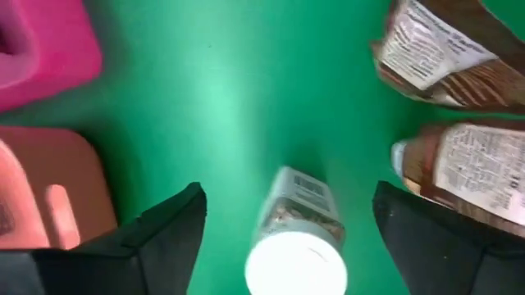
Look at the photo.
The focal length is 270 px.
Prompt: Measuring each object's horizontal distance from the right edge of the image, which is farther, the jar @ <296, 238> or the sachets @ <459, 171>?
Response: the jar

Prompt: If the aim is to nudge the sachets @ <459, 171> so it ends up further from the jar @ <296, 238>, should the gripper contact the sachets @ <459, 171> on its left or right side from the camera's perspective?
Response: left

